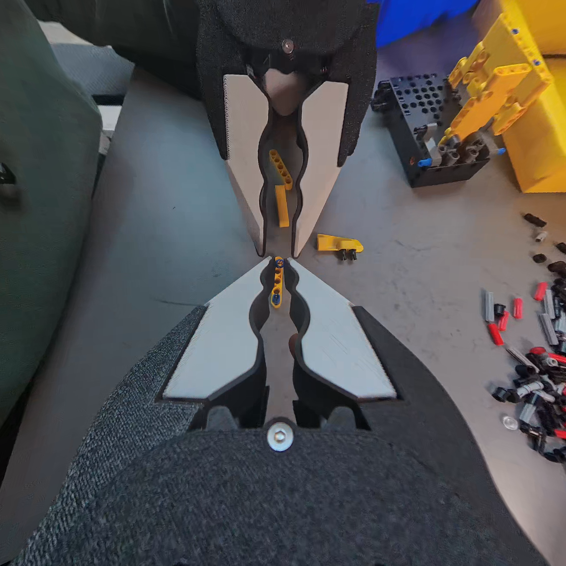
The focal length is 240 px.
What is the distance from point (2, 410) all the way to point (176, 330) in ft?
0.516

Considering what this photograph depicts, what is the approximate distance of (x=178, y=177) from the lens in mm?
212

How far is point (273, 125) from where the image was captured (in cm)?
23.1

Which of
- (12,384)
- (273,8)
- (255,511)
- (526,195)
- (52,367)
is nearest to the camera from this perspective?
(255,511)

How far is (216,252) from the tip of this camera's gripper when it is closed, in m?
0.069

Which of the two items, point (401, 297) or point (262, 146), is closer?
point (262, 146)

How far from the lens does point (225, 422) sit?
0.187 feet

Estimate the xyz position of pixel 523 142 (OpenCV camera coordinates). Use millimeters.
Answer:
(200, -117, 198)

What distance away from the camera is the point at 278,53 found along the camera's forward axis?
0.401 ft

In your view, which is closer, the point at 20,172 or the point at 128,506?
the point at 128,506

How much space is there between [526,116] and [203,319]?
0.964 ft

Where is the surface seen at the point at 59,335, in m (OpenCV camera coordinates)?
(-0.162, 0.038, 0.172)

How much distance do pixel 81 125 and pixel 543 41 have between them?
46.7cm

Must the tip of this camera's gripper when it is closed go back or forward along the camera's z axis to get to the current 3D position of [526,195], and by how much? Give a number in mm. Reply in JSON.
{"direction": "forward", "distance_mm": 67}

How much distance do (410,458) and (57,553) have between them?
0.063 meters

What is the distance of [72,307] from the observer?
17.8 centimetres

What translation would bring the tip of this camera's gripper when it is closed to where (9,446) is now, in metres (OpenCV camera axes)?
(-0.180, 0.122, 0.004)

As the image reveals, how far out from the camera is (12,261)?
144 millimetres

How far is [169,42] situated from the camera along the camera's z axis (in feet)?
0.729

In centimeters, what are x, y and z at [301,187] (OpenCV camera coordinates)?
(1.1, -5.9, 14.7)

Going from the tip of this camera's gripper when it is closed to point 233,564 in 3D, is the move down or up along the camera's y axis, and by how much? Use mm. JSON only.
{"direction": "down", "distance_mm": 58}

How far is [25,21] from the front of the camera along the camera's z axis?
0.548 feet

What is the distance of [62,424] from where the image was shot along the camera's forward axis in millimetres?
157

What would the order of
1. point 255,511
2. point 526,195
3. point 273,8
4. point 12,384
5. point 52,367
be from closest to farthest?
point 255,511 → point 273,8 → point 12,384 → point 52,367 → point 526,195

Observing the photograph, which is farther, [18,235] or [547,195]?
[547,195]

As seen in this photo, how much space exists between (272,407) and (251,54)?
21.4 cm

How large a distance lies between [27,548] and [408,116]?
29.9 cm
